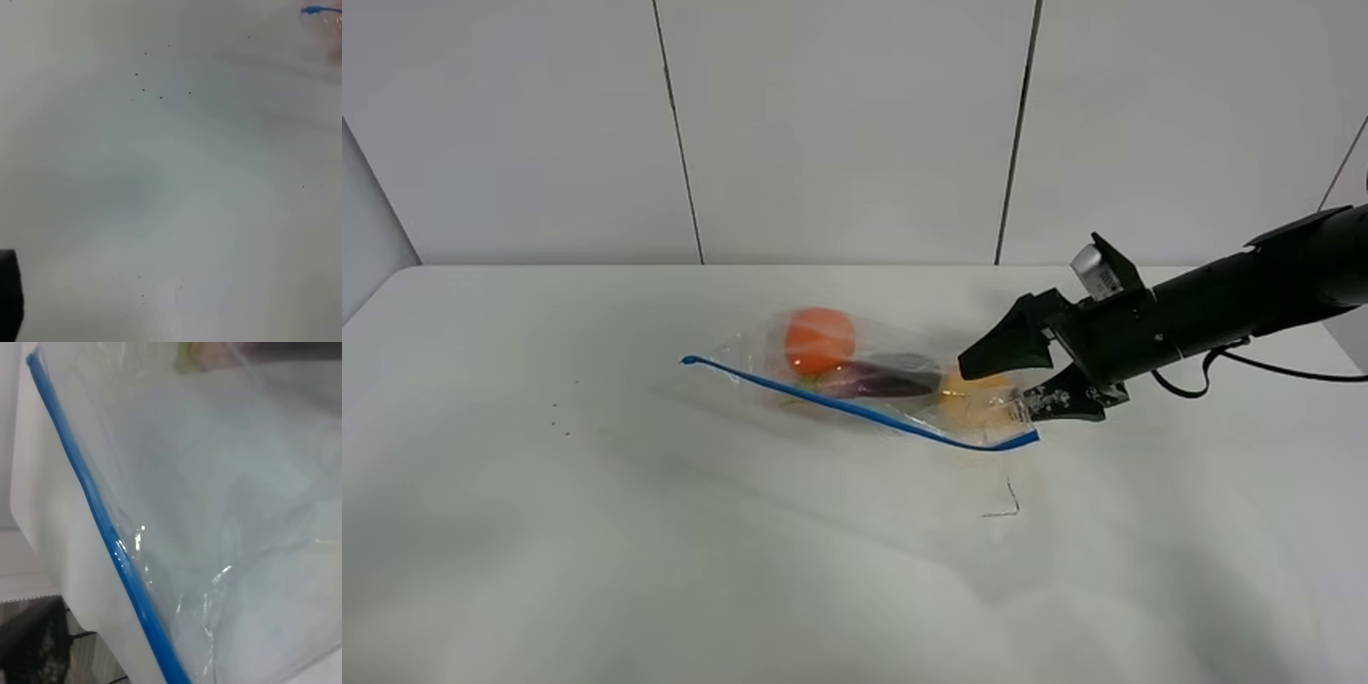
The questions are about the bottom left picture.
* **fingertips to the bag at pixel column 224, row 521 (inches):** 6.5
